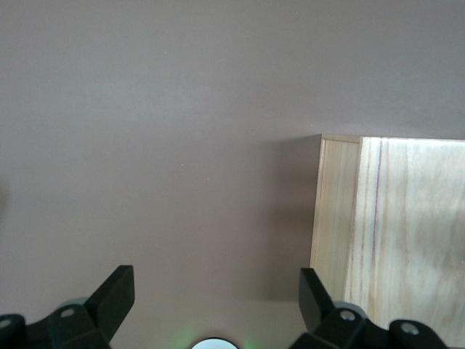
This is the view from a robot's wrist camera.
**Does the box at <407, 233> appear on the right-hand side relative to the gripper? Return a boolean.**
true

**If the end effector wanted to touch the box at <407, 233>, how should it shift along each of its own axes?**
0.280 m to the right; 0.048 m down; 0.271 m forward

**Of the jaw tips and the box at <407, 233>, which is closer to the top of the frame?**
the box at <407, 233>

